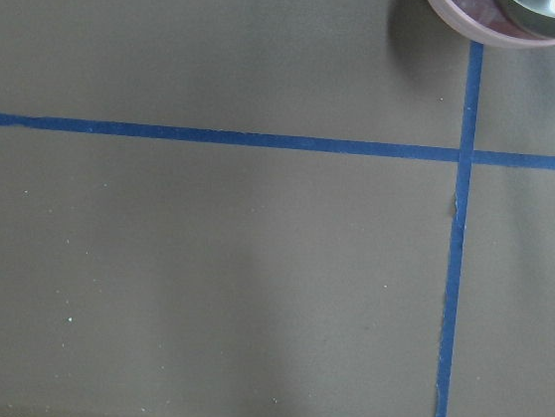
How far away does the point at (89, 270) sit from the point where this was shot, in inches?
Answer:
Estimated at 14.5 inches.
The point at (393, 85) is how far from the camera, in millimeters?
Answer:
Its depth is about 348 millimeters.
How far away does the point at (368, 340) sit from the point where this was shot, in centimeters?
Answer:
Depth: 36.2 centimeters.
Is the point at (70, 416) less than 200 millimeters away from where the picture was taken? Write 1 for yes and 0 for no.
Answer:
0
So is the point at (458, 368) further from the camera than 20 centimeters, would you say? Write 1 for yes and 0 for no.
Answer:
1
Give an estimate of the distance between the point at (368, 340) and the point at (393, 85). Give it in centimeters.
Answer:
About 19.9 centimeters.
